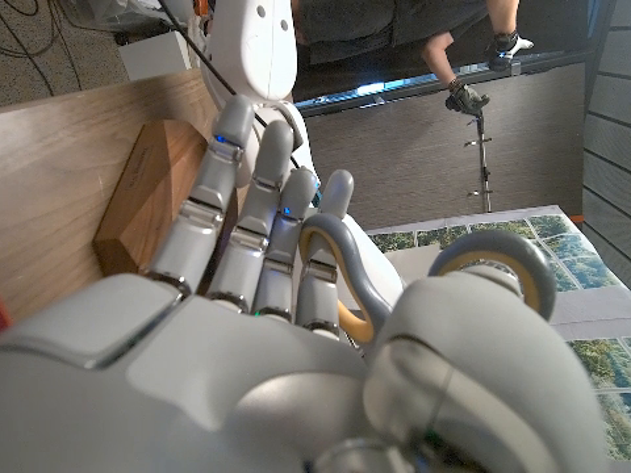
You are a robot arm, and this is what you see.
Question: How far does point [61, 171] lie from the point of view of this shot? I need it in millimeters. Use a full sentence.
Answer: Seen from the camera, point [61, 171] lies at a depth of 195 millimeters.

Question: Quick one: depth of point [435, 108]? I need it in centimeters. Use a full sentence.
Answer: Relative to the camera, point [435, 108] sits at a depth of 180.6 centimeters.

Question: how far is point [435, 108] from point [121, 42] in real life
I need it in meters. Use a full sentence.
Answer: A straight line from point [121, 42] to point [435, 108] would be 1.683 meters long.

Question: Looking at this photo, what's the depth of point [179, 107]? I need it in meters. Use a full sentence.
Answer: In camera coordinates, point [179, 107] has a depth of 0.331 meters.

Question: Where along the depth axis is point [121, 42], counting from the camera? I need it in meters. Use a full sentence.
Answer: From the lens, point [121, 42] is about 1.375 meters away.

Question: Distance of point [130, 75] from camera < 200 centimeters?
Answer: Yes.

